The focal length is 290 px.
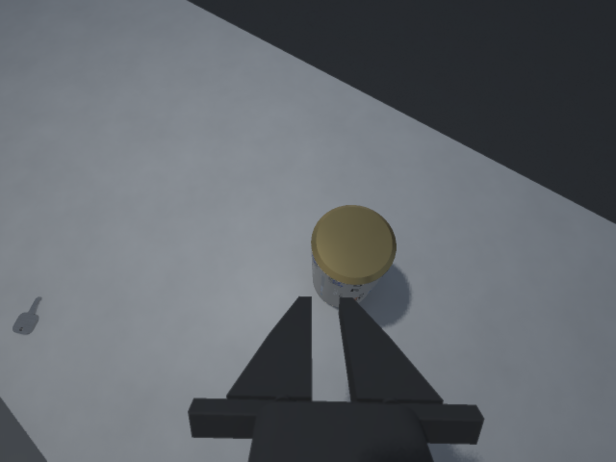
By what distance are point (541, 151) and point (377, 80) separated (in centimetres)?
87.8

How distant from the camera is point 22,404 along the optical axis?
29.4 centimetres

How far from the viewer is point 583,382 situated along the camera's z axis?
0.289m

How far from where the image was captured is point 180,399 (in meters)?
0.292

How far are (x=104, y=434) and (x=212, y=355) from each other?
0.119 m

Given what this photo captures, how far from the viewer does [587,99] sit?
4.941ft

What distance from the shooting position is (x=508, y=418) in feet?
0.916

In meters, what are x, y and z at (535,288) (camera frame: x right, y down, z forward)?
(0.254, 0.064, 0.326)

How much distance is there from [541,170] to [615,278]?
1.297 metres

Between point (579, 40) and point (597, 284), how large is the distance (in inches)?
85.18

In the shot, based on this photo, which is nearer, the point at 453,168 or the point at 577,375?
the point at 577,375

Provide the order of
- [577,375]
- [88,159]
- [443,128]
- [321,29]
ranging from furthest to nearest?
1. [321,29]
2. [443,128]
3. [88,159]
4. [577,375]

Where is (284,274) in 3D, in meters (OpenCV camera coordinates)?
(-0.027, 0.051, 0.339)

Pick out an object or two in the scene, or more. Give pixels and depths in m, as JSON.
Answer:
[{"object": "key", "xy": [27, 320], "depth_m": 0.323}, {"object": "can", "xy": [350, 252], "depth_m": 0.220}]

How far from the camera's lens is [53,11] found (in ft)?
1.797

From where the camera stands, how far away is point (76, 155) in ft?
1.360

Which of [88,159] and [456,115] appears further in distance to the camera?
[456,115]

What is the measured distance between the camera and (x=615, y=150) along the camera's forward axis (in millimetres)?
1380
